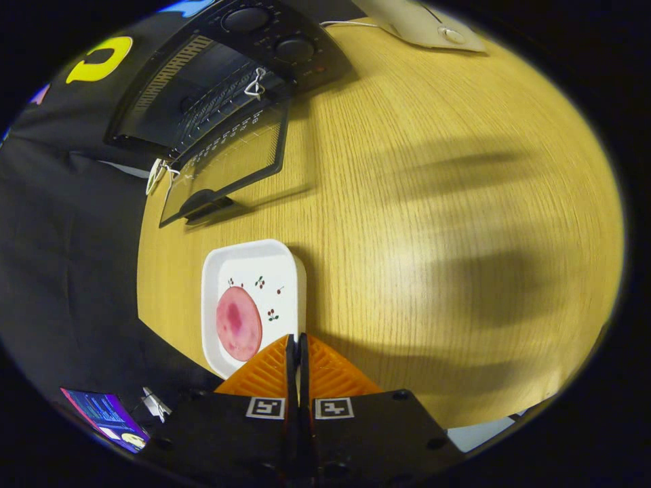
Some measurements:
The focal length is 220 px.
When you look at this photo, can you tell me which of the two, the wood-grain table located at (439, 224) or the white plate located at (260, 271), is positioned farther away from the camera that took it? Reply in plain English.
Of the wood-grain table located at (439, 224) and the white plate located at (260, 271), the camera is farther from the white plate.
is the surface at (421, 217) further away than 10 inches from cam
No.
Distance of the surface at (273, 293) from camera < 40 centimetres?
Yes.
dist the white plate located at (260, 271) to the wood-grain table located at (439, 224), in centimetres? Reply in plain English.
Taking depth into account, the white plate located at (260, 271) and the wood-grain table located at (439, 224) are 14.9 centimetres apart.
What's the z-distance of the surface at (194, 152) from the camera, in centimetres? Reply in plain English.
The surface at (194, 152) appears at a camera distance of 24.6 centimetres.
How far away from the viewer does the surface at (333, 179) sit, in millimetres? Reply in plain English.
The depth of the surface at (333, 179) is 177 millimetres.
